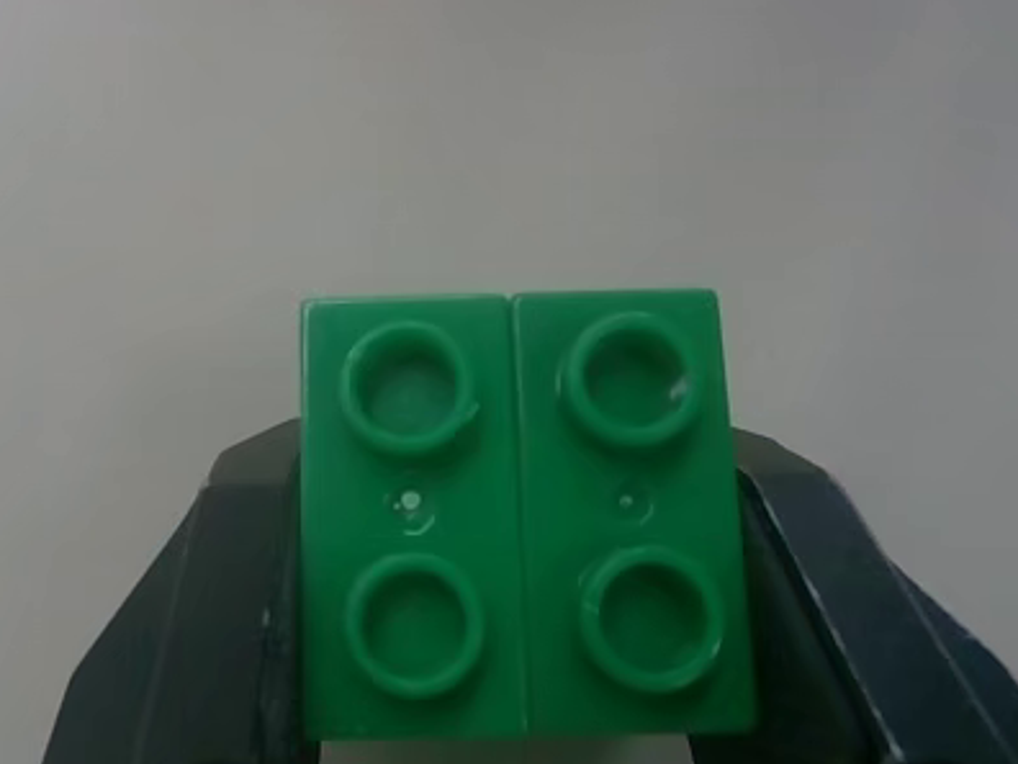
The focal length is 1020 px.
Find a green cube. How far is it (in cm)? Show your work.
Position in the image: (410, 492)
Endpoints: (401, 300), (416, 737)
Apparent size = sqrt((416 - 401)^2 + (737 - 300)^2) = 437 px
Physical size: about 3.3 cm
Distance = focal length * physical size / apparent size = 1020 * 3.3 / 437 = 7.7 cm
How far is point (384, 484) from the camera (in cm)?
7.6
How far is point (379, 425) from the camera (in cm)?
7.8
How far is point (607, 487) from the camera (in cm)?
7.5
